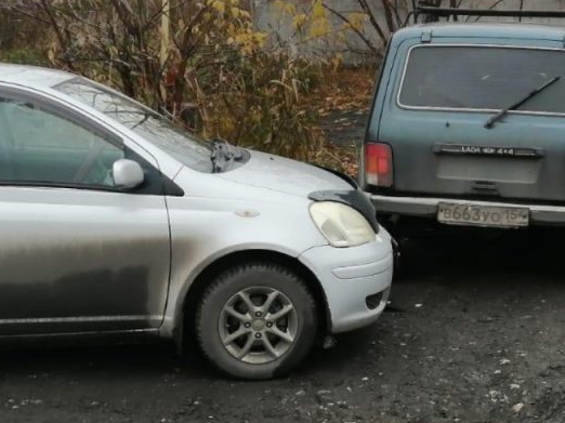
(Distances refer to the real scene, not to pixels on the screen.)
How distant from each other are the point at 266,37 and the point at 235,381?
18.7 feet

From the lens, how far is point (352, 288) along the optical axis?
17.6ft

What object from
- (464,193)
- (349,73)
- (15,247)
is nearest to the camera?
(15,247)

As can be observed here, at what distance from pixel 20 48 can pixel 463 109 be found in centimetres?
1041

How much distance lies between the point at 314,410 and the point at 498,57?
3200 millimetres

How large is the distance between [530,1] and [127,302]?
1676cm

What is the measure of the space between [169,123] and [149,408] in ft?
5.97

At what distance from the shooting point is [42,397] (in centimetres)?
517

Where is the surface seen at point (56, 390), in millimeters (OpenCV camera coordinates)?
(-1101, 872, 5265)

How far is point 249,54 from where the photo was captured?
9580 millimetres

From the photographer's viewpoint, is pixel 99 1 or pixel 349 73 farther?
pixel 349 73

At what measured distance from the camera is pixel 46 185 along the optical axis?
16.8 ft

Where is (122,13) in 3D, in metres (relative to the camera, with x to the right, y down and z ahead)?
(-1.25, -1.55, 8.36)

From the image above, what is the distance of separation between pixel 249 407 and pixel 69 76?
6.93ft

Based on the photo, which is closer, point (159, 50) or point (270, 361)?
point (270, 361)

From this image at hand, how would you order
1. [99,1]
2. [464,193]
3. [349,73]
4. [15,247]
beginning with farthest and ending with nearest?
1. [349,73]
2. [99,1]
3. [464,193]
4. [15,247]

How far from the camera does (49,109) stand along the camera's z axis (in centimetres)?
523

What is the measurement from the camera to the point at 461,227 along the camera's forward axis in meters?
7.12

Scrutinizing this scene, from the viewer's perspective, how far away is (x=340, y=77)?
63.8 feet

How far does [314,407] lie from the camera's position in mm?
5059

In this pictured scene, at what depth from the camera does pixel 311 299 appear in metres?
5.33

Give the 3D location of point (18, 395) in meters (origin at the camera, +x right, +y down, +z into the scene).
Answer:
(-1.27, 0.89, 5.19)

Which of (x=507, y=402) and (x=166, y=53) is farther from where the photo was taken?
(x=166, y=53)
